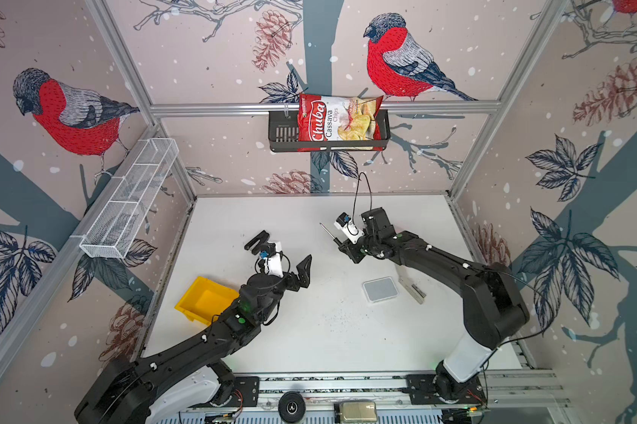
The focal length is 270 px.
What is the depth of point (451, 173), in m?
1.202
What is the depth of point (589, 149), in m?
0.652
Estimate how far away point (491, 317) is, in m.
0.469
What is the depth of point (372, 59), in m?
0.868
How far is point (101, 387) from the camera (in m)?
0.428
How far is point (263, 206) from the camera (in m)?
1.249
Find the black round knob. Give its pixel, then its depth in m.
(291, 405), 0.630 m
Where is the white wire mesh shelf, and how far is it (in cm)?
(108, 234), 71.0 cm
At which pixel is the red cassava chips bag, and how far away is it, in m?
(321, 117), 0.890 m
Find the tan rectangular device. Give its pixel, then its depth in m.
(360, 410), 0.686 m
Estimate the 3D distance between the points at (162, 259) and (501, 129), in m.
1.348
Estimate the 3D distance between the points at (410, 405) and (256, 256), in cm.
65.6
